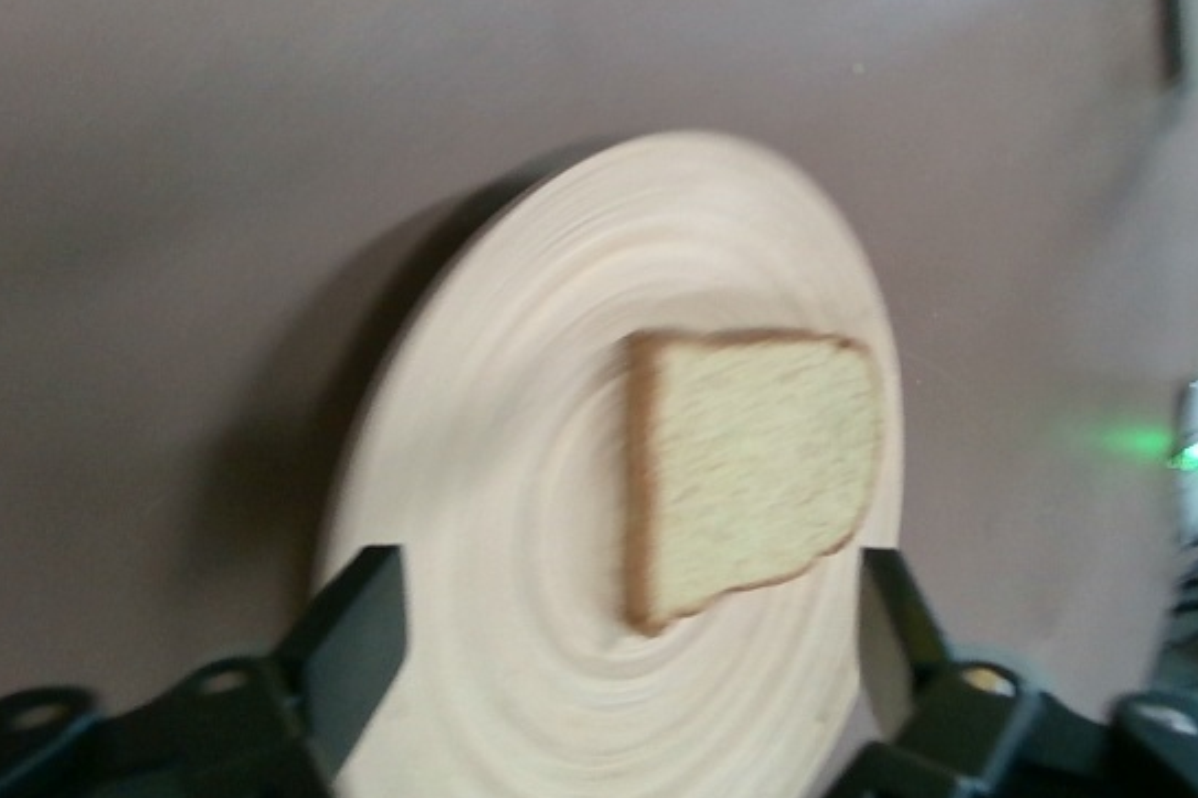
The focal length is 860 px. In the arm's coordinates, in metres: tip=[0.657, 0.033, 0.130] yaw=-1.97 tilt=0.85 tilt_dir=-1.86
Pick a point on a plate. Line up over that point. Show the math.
Plate: at (530, 697)
Spot straight below the gripper: (365, 514)
Gap right in the picture ≈ 0.068 m
Gap up in the picture ≈ -0.082 m
Picture right, in the arm's axes = (cos(yaw), sin(yaw)) = (cos(-1.97), sin(-1.97)) = (-0.389, -0.921)
Picture up, in the arm's axes = (-sin(yaw), cos(yaw)) = (0.921, -0.389)
Move = gap right * picture right + gap up * picture up = 0.068 * (-0.389, -0.921) + (-0.082) * (0.921, -0.389) = (-0.102, -0.031) m
New position = tip + move = (0.657, 0.033) + (-0.102, -0.031) = (0.555, 0.002) m
Length of the move = sqrt((-0.102)^2 + (-0.031)^2) = 0.107 m
Lined up before the move (within 0.02 m)? 0.107 >= 0.02, so no
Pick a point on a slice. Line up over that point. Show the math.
Slice: at (755, 427)
Spot straight below the gripper: (365, 514)
Gap right in the picture ≈ 0.171 m
Gap up in the picture ≈ 0.001 m
Picture right, in the arm's axes = (cos(yaw), sin(yaw)) = (cos(-1.97), sin(-1.97)) = (-0.389, -0.921)
Picture up, in the arm's axes = (-sin(yaw), cos(yaw)) = (0.921, -0.389)
Move = gap right * picture right + gap up * picture up = 0.171 * (-0.389, -0.921) + 0.001 * (0.921, -0.389) = (-0.066, -0.158) m
New position = tip + move = (0.657, 0.033) + (-0.066, -0.158) = (0.591, -0.125) m
Length of the move = sqrt((-0.066)^2 + (-0.158)^2) = 0.171 m
Lined up before the move (within 0.02 m)? 0.171 >= 0.02, so no
